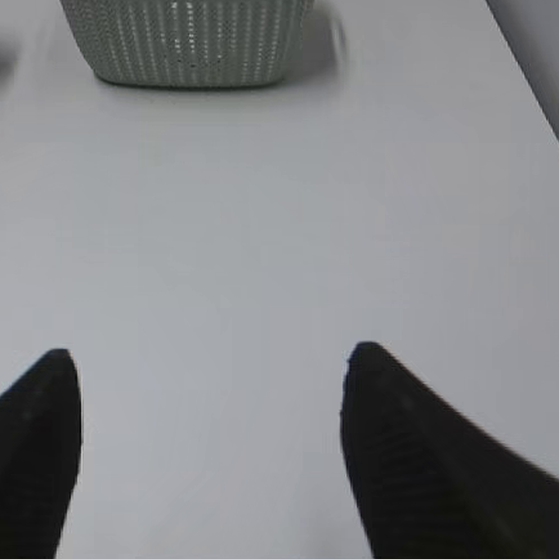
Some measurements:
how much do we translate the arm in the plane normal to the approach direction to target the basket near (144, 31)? left: 1.7 inches, up: 1.5 inches
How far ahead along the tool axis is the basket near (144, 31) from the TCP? 15.4 inches
